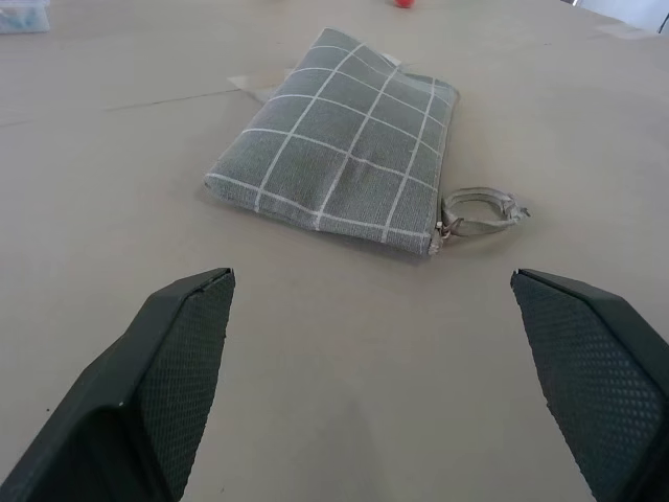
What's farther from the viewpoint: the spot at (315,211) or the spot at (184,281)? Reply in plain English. The spot at (315,211), it's more distant.
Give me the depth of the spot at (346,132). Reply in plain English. The spot at (346,132) sits about 241 millimeters away.
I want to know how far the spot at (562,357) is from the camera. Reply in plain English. It's 81 millimeters away.
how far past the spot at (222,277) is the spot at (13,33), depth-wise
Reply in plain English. 272 millimeters more distance.
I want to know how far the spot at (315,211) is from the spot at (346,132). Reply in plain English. The distance is about 60 millimeters.
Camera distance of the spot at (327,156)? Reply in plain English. It's 226 millimeters away.
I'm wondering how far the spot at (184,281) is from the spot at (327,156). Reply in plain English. Around 154 millimeters, point to point.
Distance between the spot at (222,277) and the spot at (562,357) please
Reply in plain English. Estimated: 73 millimeters.
